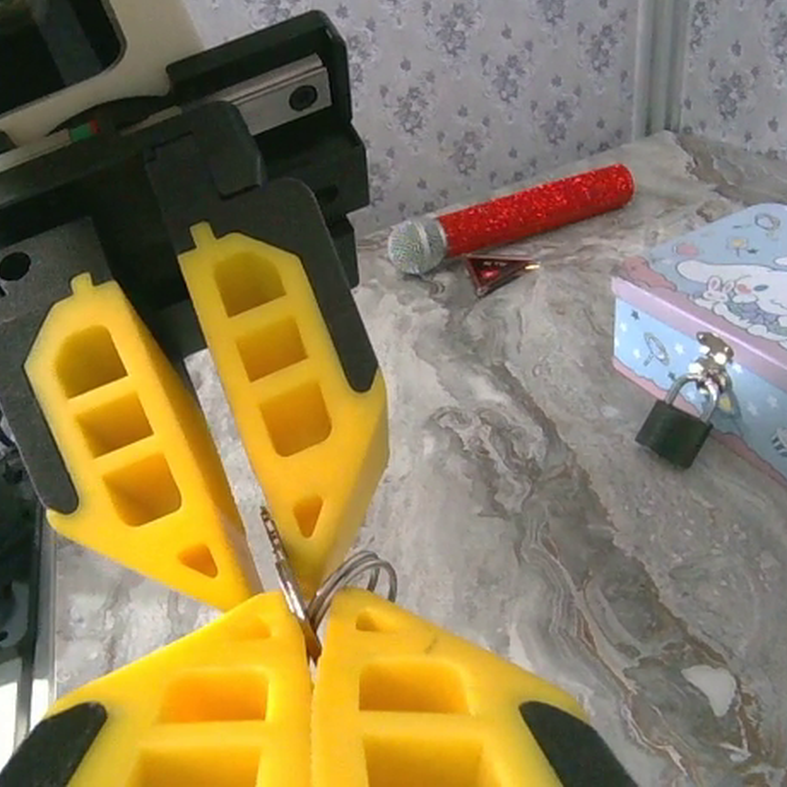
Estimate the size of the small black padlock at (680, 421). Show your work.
True size ~ 4.9 cm
Endpoints: (660, 457), (704, 380)
Apparent size = sqrt((704 - 660)**2 + (457 - 380)**2) = 89 px
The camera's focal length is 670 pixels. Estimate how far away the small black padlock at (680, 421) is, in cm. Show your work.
Distance from the camera = focal length * true size / apparent size = 670 * 4.9 / 89 = 36.9 cm
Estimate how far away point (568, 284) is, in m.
0.546
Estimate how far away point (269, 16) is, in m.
0.624
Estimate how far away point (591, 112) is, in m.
0.774
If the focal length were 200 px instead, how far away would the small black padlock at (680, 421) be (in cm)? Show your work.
Distance from the camera = focal length * true size / apparent size = 200 * 4.9 / 89 = 11.0 cm
